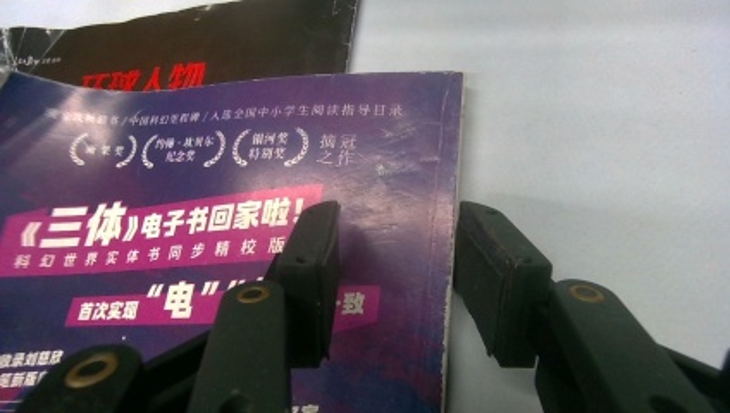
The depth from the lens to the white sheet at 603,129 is 0.109 m.
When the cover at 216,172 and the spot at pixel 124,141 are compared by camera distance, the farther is the spot at pixel 124,141.
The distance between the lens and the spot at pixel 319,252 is 0.073 m.
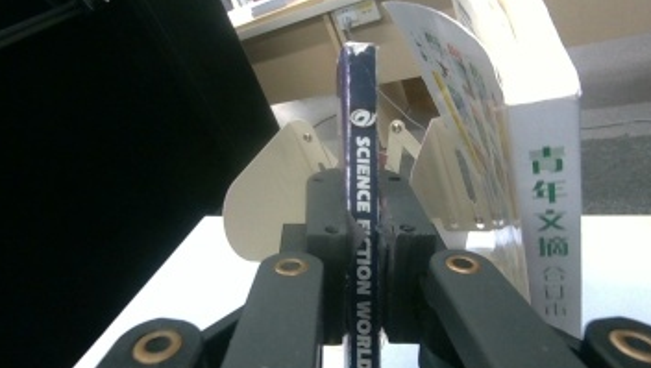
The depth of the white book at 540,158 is 0.112 m.
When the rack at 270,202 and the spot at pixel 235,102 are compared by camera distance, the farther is the spot at pixel 235,102.
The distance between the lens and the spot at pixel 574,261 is 0.132 m.
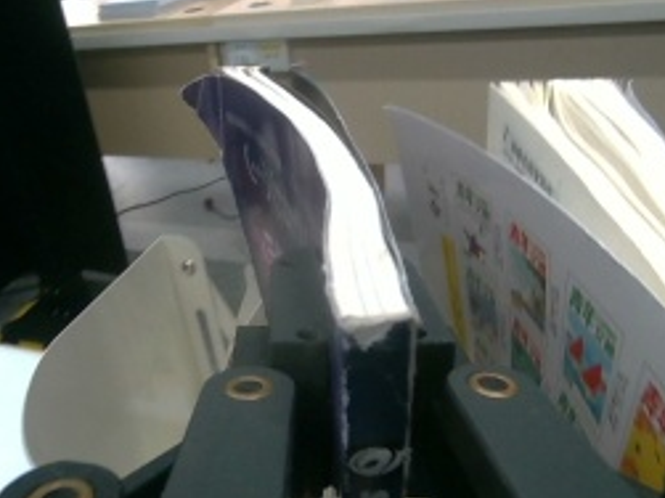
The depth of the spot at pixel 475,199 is 0.193 m.
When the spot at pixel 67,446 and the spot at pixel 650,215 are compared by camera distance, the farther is the spot at pixel 67,446.
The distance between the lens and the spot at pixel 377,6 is 1.373 m.
